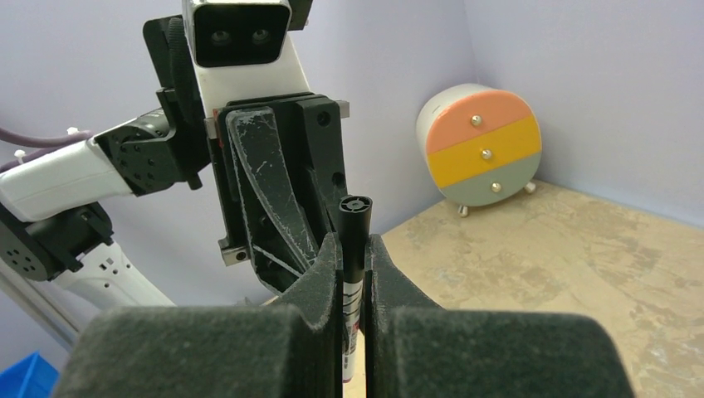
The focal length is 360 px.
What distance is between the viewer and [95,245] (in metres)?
0.43

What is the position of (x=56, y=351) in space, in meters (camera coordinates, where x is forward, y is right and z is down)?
(0.785, -0.672, 0.329)

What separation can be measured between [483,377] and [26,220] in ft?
1.62

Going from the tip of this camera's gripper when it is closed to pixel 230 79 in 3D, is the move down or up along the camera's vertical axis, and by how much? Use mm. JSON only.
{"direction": "up", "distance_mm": 79}

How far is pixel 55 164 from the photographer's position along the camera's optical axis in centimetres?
32.6

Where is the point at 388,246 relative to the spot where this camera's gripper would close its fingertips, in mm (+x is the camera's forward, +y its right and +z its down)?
(666, 70, 81)

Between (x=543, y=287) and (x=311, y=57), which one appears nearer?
(x=543, y=287)

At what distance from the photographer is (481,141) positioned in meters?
0.71

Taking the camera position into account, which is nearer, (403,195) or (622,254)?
(622,254)

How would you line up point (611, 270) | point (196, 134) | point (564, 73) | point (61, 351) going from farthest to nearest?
point (61, 351)
point (564, 73)
point (611, 270)
point (196, 134)

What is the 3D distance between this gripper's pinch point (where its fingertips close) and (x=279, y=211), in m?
0.04

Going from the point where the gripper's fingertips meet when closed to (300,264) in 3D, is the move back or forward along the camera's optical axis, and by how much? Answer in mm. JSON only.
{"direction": "forward", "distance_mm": 28}

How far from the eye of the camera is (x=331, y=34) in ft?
2.41

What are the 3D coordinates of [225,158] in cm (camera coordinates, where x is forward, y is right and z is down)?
(18.0, -6.7, -2.3)

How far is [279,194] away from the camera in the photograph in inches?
6.88

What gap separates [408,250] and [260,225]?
606 mm

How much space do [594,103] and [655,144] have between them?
0.401ft

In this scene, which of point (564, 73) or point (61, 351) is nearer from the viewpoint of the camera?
point (564, 73)

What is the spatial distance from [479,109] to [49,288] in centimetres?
88.6

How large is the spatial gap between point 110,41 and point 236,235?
603mm

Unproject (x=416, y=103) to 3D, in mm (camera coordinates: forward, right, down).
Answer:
(852, 137, -240)

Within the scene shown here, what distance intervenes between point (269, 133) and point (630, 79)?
648 millimetres

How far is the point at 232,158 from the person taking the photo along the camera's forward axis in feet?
0.59

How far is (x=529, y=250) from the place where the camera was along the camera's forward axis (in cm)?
64.7

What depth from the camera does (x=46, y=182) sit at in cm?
34.2

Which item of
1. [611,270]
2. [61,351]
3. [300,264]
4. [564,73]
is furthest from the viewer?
[61,351]

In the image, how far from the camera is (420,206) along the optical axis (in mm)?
942
